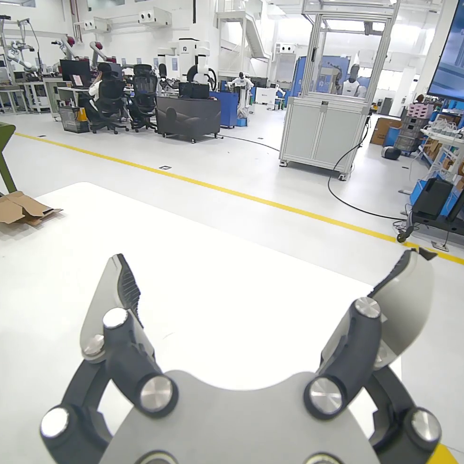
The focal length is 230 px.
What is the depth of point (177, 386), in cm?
5.9
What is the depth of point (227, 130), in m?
4.477
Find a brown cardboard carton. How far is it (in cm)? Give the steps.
Location: (381, 128)
Edge pixels: (381, 144), (390, 118)
Size in pixels = sqrt((390 - 381)^2 + (144 - 118)^2) = 28 px
Physical size ≈ 59.0 cm
Distance from the camera = focal length * physical size / size in pixels = 230 * 59.0 / 28 = 484.6 cm
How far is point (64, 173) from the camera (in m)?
2.048
